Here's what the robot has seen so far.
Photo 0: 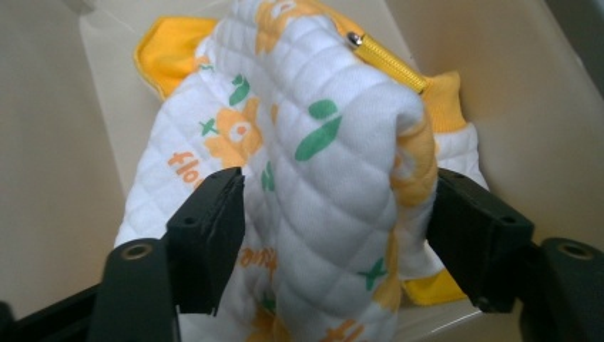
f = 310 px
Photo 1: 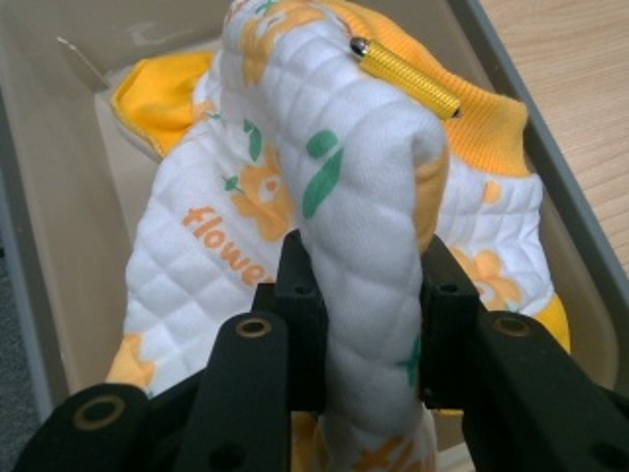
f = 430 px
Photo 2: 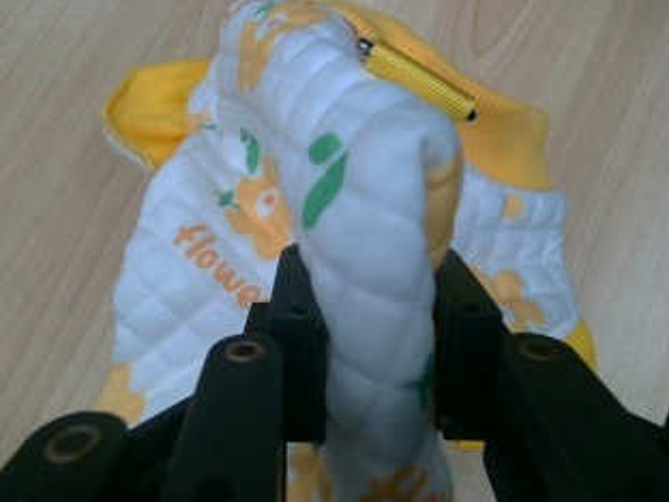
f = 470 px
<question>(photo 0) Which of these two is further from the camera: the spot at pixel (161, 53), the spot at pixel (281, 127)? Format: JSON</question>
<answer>{"result": "spot at pixel (161, 53)"}</answer>
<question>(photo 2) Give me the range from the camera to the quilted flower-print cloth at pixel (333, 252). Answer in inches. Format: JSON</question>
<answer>{"result_in": 3.0}</answer>
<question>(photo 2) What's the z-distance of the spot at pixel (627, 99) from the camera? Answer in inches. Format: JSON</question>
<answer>{"result_in": 8.4}</answer>
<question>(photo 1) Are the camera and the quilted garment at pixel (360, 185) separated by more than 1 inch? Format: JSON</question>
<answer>{"result": true}</answer>
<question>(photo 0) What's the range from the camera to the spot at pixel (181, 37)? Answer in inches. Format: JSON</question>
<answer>{"result_in": 6.2}</answer>
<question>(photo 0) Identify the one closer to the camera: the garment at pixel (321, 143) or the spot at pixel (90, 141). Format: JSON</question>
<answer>{"result": "garment at pixel (321, 143)"}</answer>
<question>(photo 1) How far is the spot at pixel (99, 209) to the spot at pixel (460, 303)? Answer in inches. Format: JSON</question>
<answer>{"result_in": 7.7}</answer>
